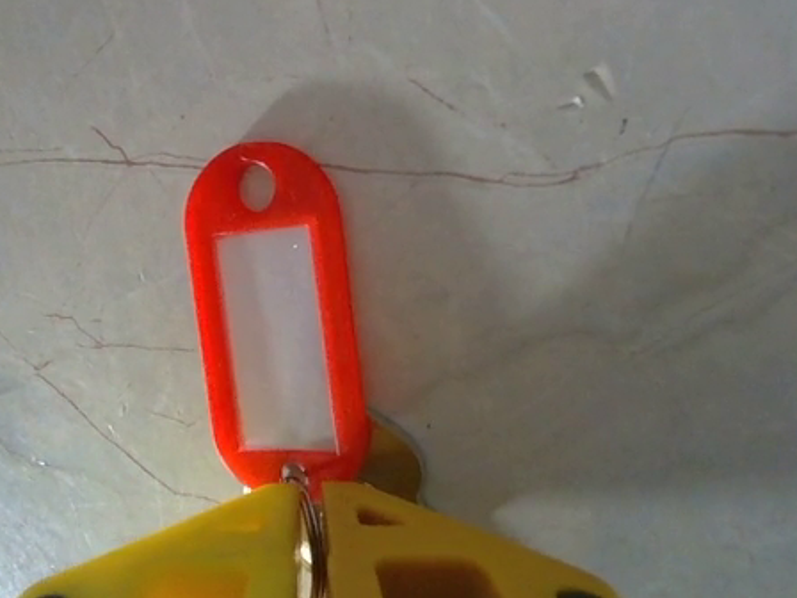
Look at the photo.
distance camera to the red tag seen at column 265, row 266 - 3.7 in
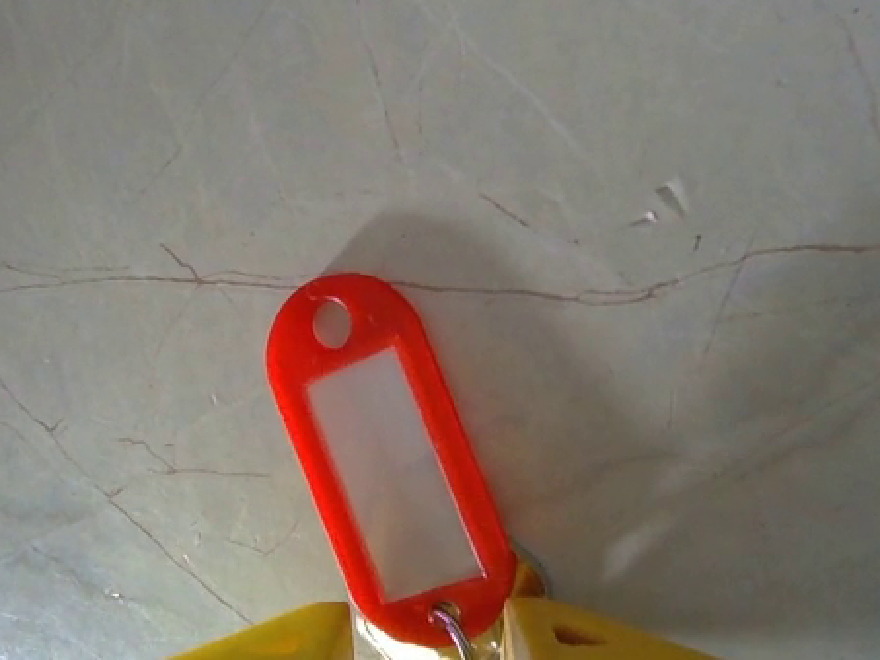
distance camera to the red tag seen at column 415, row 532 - 3.9 in
